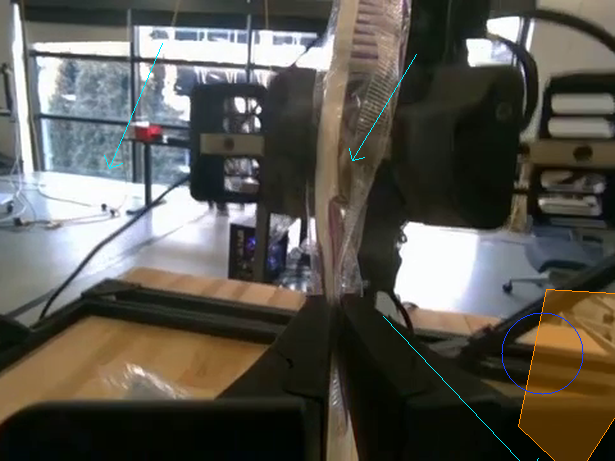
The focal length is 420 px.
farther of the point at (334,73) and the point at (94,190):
the point at (94,190)
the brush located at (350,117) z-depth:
110 mm
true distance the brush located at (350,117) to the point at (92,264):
3204 mm
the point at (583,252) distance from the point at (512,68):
2395 mm
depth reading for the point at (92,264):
2907 mm
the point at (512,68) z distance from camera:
145 mm
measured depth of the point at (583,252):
2126 mm
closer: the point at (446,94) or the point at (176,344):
the point at (446,94)
